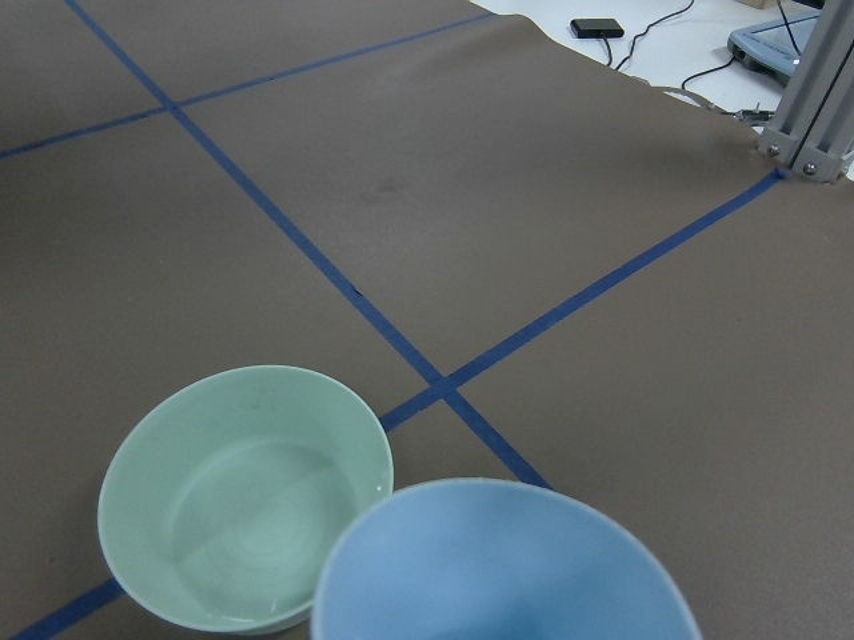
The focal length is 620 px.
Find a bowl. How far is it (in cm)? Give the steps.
Location: (467, 559)
Edges: (328, 559), (654, 559)
Apparent span = 654 - 328 = 326 px
True span: about 9.7 cm
Depth = focal length * true span / apparent span = 620 * 9.7 / 326 = 18.4 cm
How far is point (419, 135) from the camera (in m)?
0.543
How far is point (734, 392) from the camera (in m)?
0.353
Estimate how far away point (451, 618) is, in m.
0.193
